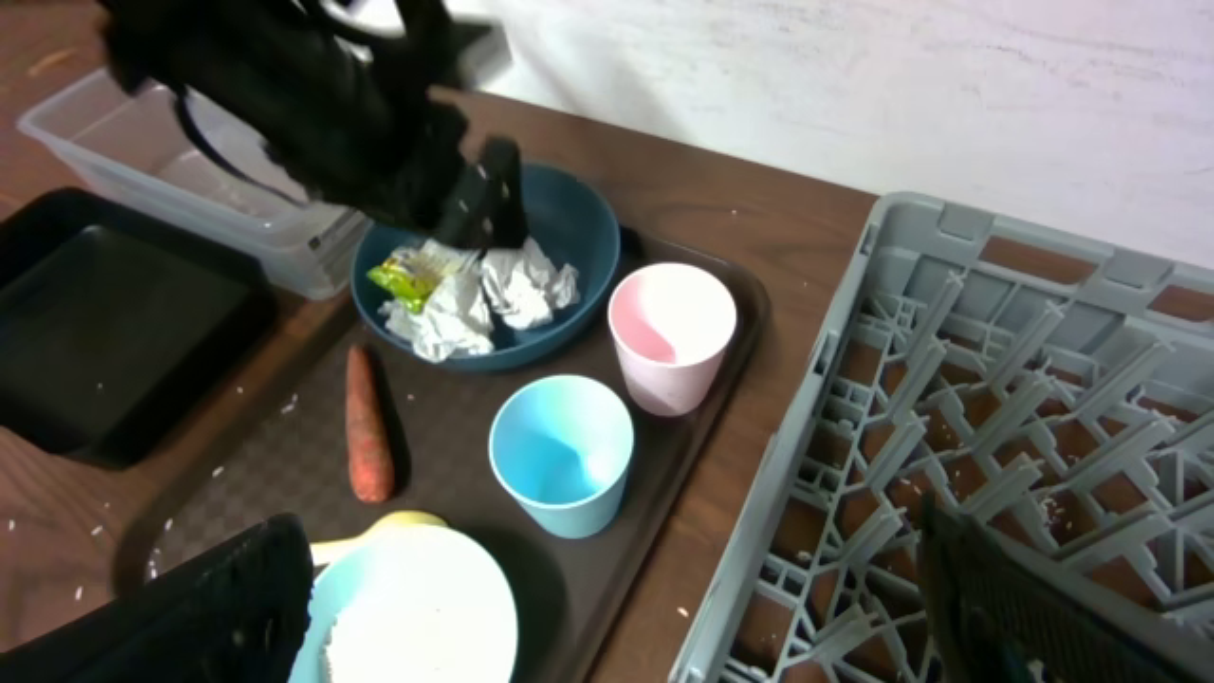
The horizontal direction the brown tray at 285,471 must move in the image to reach the cup is right.
The horizontal direction the cup must move in the image to reach the black tray at 137,304 is left.
Looking at the image, the brown tray at 285,471 is positioned relative to the black tray at 137,304 in this vertical direction: down.
the on-screen vertical direction for getting the brown tray at 285,471 to the cup is up
